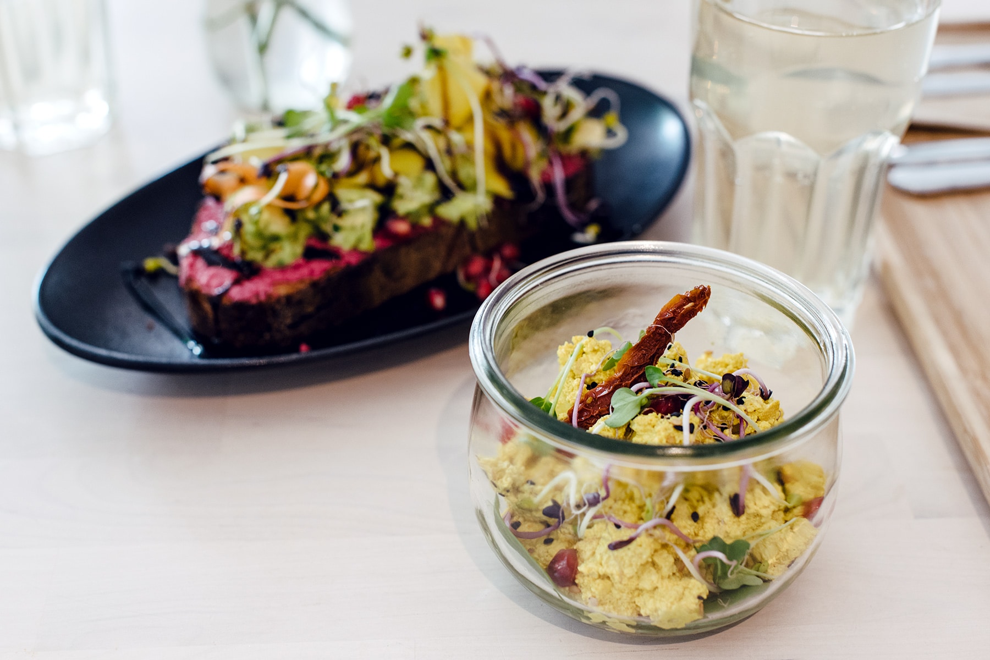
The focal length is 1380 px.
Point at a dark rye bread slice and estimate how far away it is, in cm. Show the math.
Pixel: (356, 283)
Endpoints: (201, 336), (587, 197)
Size in pixels = √((587 - 201)² + (336 - 197)²) = 410 px
Real size ≈ 15.8 cm
Distance = focal length · real size / size in pixels = 1380 · 15.8 / 410 = 53.2 cm
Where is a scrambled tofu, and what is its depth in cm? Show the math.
Pixel: (653, 499)
Endpoints: (493, 484), (820, 496)
Size in pixels = √((820 - 493)² + (496 - 484)²) = 327 px
Real size ≈ 8.9 cm
Distance = focal length · real size / size in pixels = 1380 · 8.9 / 327 = 37.6 cm
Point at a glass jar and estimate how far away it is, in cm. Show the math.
Pixel: (656, 476)
Endpoints: (650, 633), (659, 245)
Size in pixels = √((659 - 650)² + (633 - 245)²) = 388 px
Real size ≈ 10.8 cm
Distance = focal length · real size / size in pixels = 1380 · 10.8 / 388 = 38.4 cm
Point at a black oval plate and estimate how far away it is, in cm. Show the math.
Pixel: (174, 201)
Endpoints: (40, 315), (684, 166)
Size in pixels = √((684 - 40)² + (315 - 166)²) = 661 px
Real size ≈ 26.3 cm
Distance = focal length · real size / size in pixels = 1380 · 26.3 / 661 = 54.9 cm
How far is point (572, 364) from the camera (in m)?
0.409
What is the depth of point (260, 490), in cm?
46.4
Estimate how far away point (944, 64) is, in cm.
64.4
